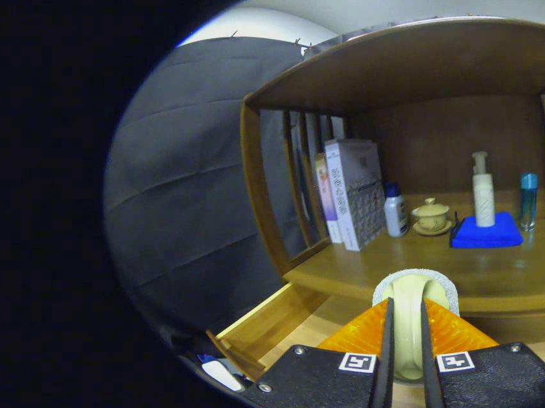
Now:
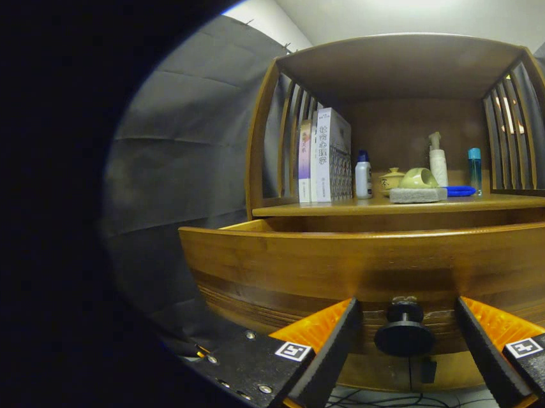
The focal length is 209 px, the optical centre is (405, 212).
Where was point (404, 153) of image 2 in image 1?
[443, 173]
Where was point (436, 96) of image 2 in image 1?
[479, 93]
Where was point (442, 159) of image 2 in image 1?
[488, 187]
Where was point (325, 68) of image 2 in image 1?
[314, 91]
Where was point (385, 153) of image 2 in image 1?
[421, 173]
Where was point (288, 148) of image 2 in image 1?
[305, 190]
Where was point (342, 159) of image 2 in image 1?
[369, 193]
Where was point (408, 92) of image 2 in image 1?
[441, 92]
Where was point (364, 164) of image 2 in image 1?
[395, 200]
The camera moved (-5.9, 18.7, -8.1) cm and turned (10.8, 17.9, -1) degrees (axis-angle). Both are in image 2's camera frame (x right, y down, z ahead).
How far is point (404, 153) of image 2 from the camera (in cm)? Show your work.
Match in image 1: (443, 173)
Lens distortion: too large to triangulate
Depth by eye ≈ 61.1 cm
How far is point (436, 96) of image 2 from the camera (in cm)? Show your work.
Match in image 1: (479, 93)
Lens distortion: too large to triangulate
Depth by eye ≈ 56.7 cm
